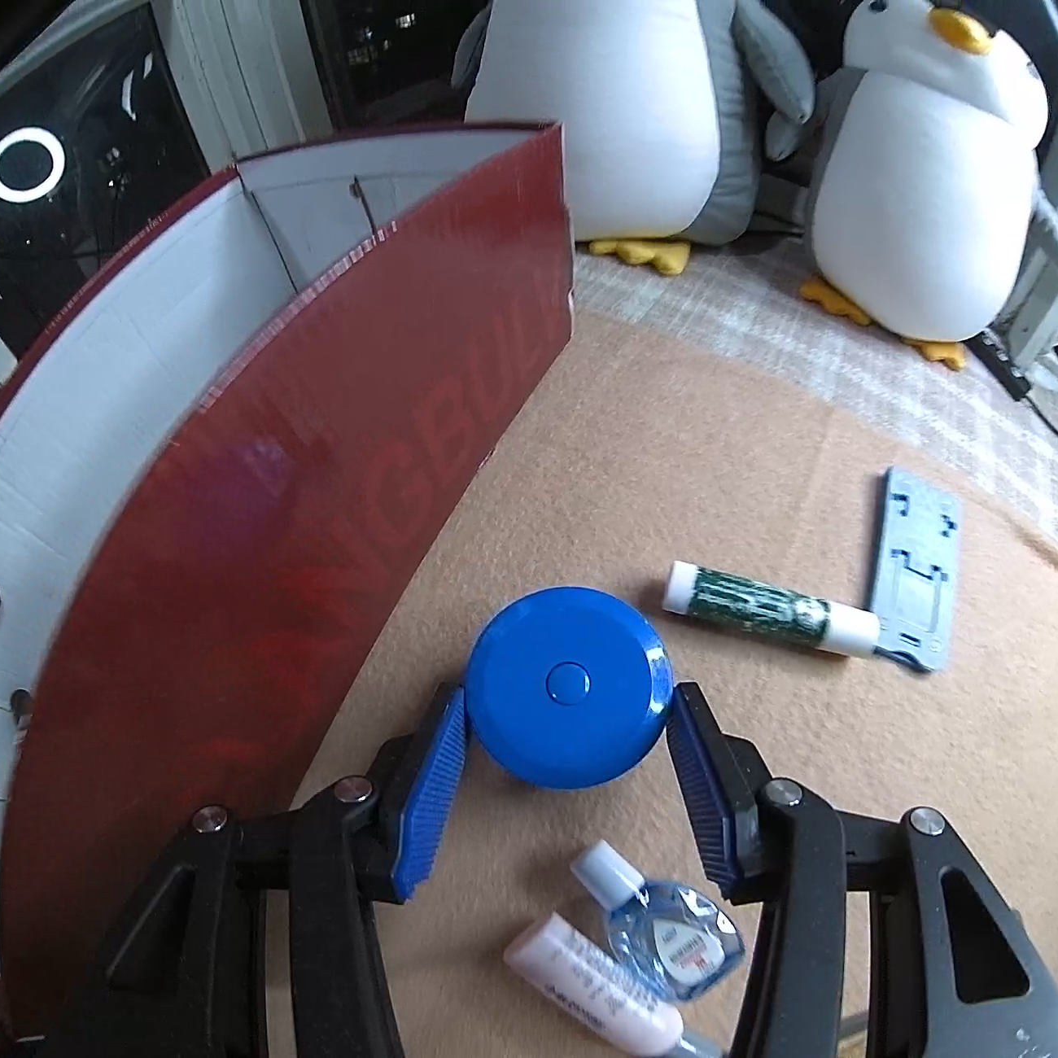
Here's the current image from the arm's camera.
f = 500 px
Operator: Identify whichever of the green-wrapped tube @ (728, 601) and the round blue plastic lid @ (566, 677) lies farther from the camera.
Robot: The green-wrapped tube
